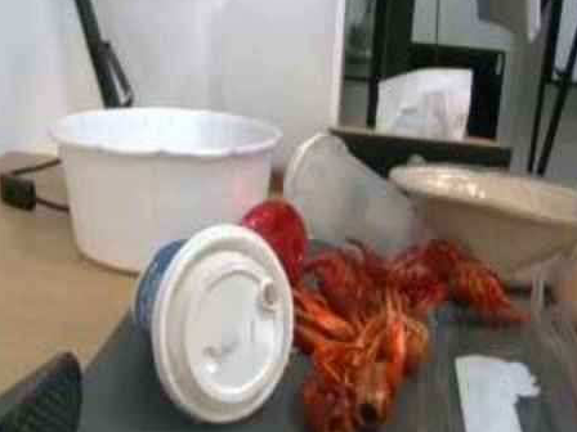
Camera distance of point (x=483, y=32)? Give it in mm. Depth: 2735 millimetres.
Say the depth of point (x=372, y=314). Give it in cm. Maybe 46.6 centimetres.
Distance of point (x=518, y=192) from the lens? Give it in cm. It's 65.7 centimetres away.
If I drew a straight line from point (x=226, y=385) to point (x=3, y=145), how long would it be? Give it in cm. About 73.4 centimetres apart.
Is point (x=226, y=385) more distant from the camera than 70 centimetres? No
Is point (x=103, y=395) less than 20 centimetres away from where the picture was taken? No
